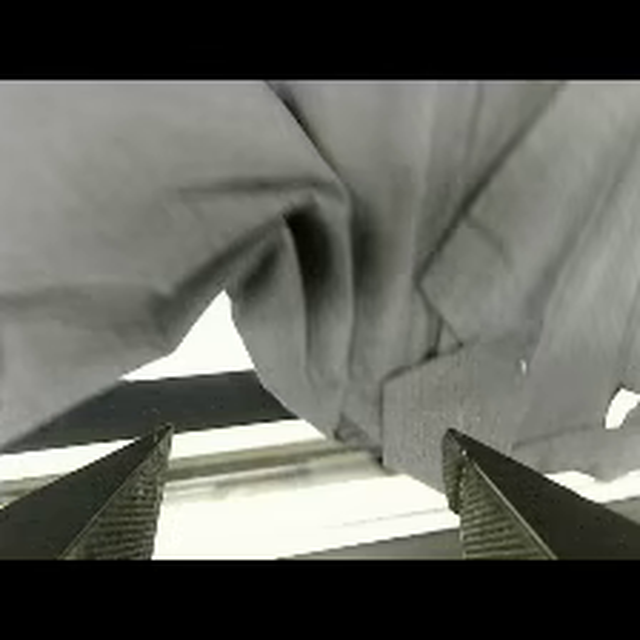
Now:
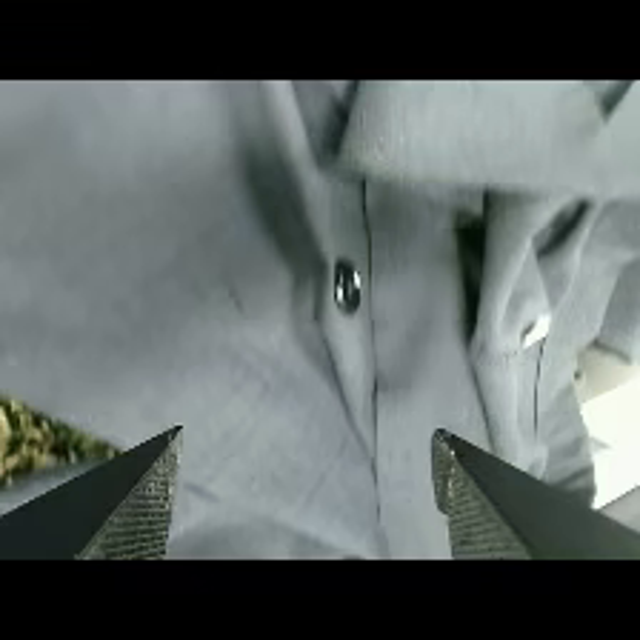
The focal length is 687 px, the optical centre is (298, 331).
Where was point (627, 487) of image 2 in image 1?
out of view
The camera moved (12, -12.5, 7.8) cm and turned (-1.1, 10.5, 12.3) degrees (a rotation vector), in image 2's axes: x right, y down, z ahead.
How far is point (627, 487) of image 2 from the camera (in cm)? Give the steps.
Match in image 1: out of view, so can't triangulate
Depth ≈ 51.5 cm
